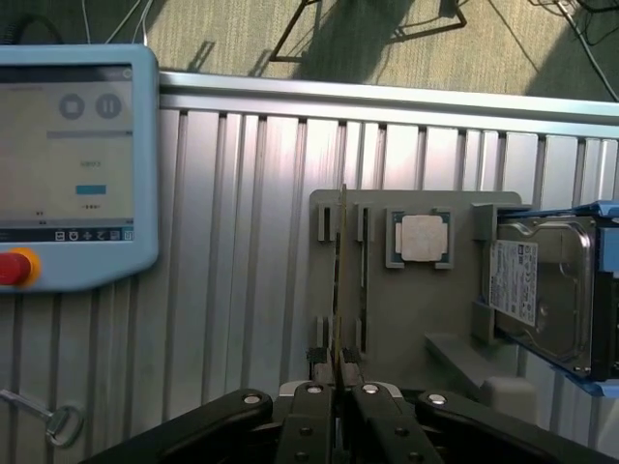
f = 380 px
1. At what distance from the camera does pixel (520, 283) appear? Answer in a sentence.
It's about 29.8 cm away.
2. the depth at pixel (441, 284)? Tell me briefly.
Approximately 37.3 cm.
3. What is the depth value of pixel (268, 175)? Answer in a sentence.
It's about 38.1 cm away.
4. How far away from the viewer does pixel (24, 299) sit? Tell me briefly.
Looks like 38.8 cm.
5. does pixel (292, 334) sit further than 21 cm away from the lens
yep
